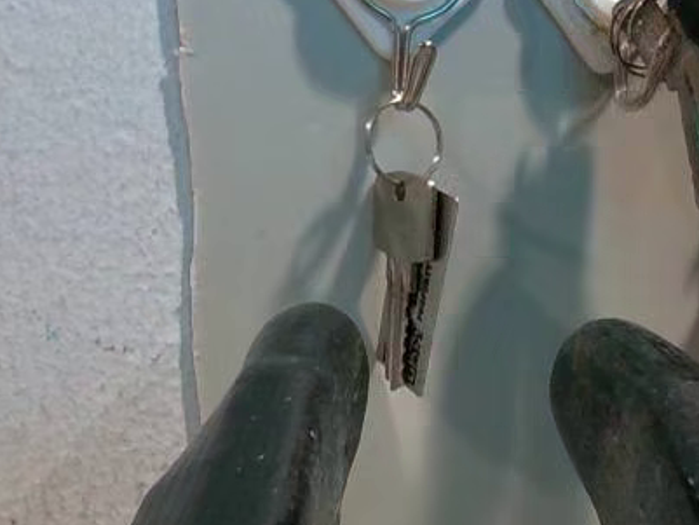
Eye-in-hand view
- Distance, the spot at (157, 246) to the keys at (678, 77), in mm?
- approx 132 mm
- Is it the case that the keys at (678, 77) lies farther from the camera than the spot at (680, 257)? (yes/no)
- no
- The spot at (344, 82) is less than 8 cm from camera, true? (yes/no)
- no
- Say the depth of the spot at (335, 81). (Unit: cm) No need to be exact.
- About 17 cm.
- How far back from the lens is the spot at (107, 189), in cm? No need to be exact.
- Looks like 16 cm.
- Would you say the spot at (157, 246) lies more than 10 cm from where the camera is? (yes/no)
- yes
